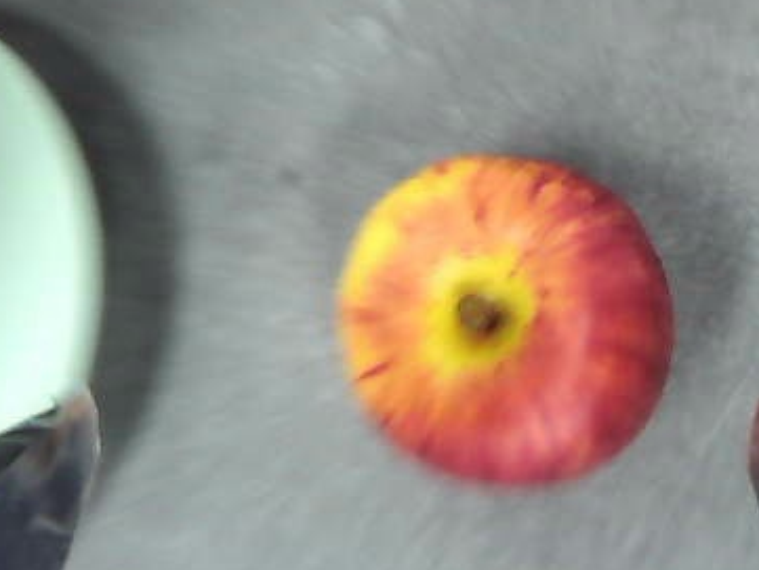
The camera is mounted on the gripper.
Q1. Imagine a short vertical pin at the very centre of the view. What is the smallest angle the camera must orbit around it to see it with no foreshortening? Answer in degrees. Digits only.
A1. 72

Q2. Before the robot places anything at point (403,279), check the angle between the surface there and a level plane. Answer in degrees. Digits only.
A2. 5

